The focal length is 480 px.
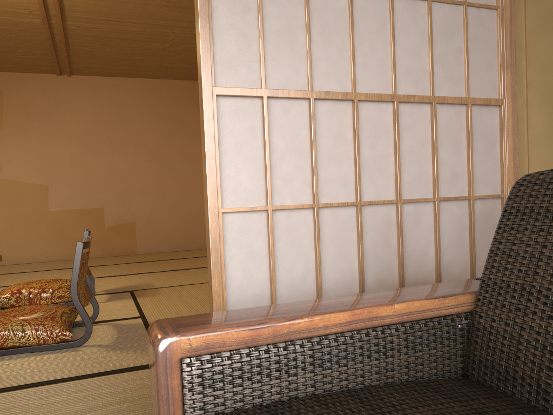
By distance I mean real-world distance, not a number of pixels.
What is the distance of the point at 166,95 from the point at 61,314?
4879 millimetres

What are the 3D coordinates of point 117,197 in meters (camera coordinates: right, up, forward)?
(-2.23, 0.28, 6.73)

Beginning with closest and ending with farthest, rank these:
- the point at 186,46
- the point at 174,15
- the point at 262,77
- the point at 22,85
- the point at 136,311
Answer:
the point at 262,77 < the point at 136,311 < the point at 174,15 < the point at 186,46 < the point at 22,85

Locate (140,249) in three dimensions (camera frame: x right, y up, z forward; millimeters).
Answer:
(-1947, -463, 6862)

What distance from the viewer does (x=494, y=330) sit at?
33.7 inches

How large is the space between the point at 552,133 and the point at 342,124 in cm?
137

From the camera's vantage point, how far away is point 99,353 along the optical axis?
2.36 m

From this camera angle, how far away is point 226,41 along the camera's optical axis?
2.56m

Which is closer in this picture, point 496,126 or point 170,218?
point 496,126

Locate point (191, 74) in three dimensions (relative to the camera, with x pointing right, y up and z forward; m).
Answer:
(-1.20, 2.00, 6.74)

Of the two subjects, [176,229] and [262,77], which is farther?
[176,229]

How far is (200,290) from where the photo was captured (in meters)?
3.87

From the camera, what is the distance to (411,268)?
3.03 meters

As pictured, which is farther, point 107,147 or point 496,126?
point 107,147

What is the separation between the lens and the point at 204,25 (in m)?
1.16

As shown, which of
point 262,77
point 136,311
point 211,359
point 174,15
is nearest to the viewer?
point 211,359

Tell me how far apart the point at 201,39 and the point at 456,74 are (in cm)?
259

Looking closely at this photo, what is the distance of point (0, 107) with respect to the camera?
6.19 meters

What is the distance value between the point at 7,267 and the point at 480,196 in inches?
238

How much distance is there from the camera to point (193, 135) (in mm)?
7094

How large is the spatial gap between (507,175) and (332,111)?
137 cm

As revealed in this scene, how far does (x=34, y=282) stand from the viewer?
3.63 m

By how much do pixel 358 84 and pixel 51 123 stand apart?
492cm
